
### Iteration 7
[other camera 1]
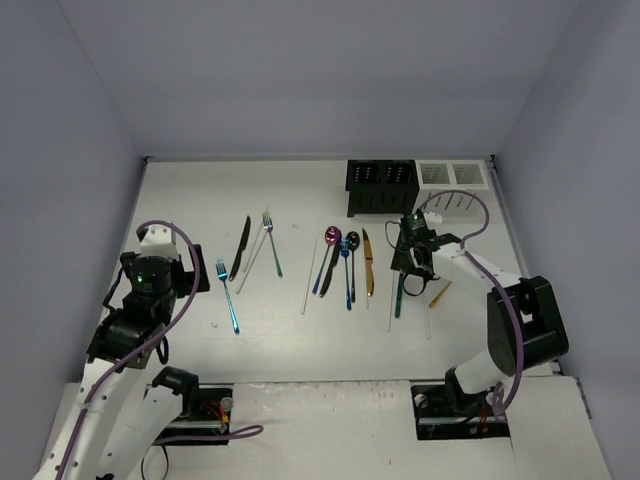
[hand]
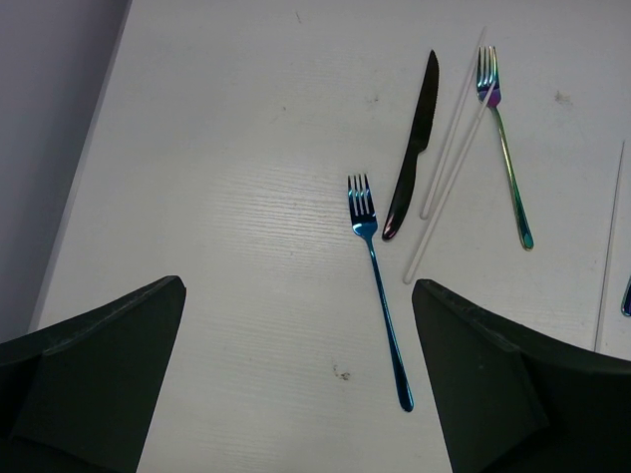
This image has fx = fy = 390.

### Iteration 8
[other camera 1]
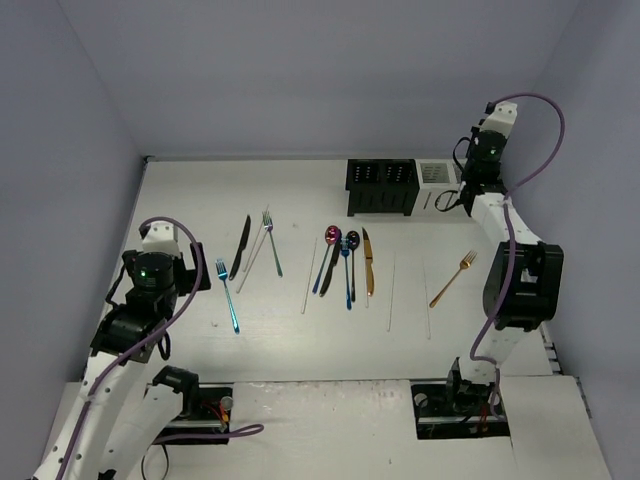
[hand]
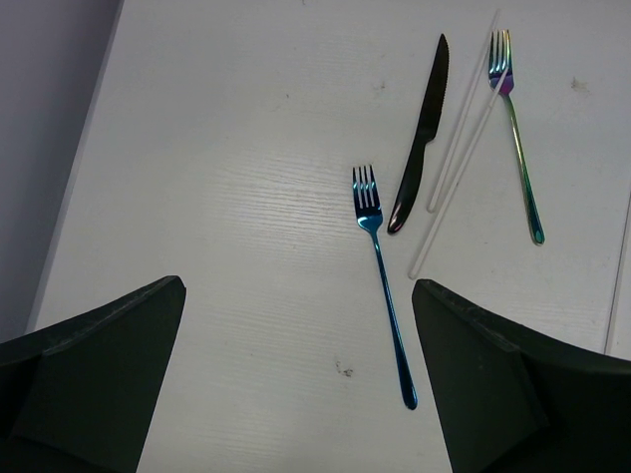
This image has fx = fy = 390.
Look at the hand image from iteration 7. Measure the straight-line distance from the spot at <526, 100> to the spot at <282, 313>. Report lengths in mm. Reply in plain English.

Roughly 329 millimetres in a straight line.

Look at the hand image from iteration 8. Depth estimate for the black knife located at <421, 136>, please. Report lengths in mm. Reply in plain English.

About 372 millimetres.

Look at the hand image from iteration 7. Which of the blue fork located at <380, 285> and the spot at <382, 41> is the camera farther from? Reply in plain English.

The farther one is the spot at <382, 41>.

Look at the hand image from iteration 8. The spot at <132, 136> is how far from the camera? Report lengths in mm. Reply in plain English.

It's 383 millimetres away.

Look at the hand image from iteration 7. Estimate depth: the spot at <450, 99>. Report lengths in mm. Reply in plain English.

About 404 millimetres.

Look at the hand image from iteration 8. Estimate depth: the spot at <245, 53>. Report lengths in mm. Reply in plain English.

That's 400 millimetres.

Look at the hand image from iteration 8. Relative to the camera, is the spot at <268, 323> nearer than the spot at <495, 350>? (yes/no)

no

